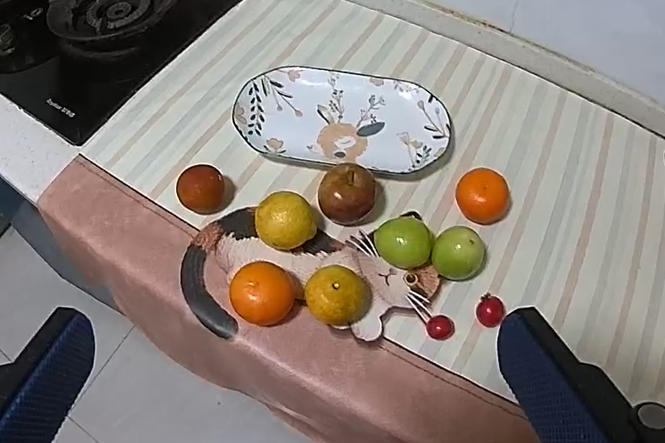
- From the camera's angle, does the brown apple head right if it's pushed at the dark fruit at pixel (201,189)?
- no
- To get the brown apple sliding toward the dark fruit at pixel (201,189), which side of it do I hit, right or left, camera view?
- right
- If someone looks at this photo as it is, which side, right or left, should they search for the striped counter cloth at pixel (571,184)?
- right
